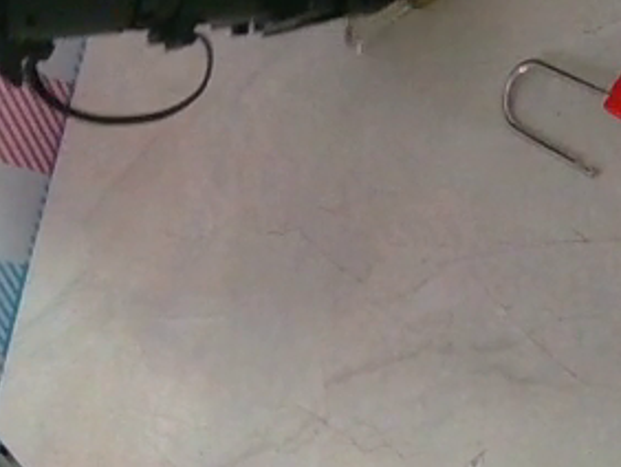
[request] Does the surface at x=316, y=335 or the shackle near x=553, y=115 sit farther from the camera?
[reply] the surface at x=316, y=335
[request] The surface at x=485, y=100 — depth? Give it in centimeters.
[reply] 37.1 cm
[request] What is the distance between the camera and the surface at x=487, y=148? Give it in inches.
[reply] 14.3 in
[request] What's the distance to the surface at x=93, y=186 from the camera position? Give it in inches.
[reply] 26.2 in
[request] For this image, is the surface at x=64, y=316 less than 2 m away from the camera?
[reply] yes
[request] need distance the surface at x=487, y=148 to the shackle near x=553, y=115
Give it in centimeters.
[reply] 3.1 cm
